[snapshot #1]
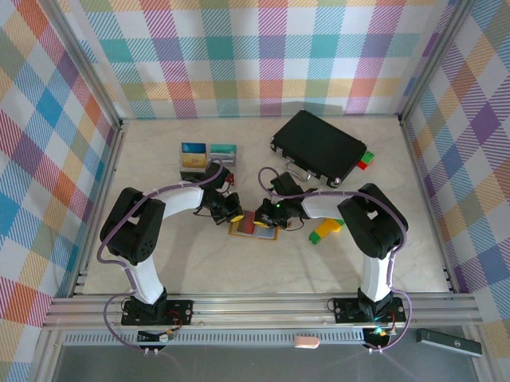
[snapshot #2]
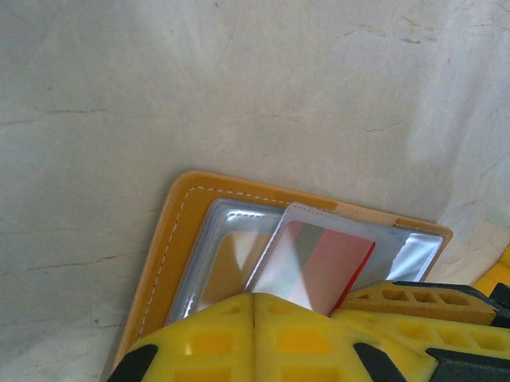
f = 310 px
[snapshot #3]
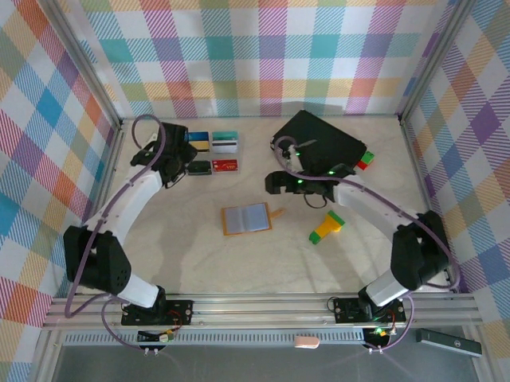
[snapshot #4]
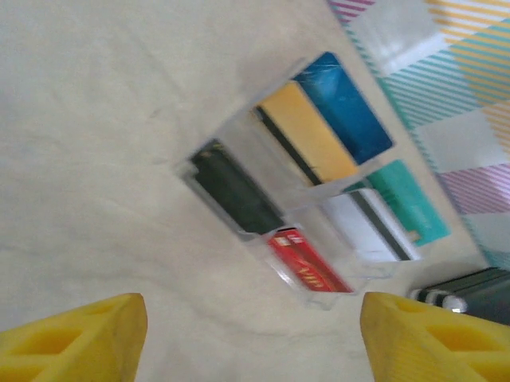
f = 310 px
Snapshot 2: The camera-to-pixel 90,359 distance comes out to 85 mm.
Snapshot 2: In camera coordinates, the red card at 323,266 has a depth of 110 mm.
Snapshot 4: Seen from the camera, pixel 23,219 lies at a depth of 220 mm.
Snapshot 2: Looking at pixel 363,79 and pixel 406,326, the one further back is pixel 406,326.
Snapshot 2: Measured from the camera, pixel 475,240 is 209 mm away.
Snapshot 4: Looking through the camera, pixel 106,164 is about 248 mm away.
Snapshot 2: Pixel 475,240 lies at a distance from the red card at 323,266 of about 161 mm.
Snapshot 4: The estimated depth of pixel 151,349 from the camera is 253 mm.
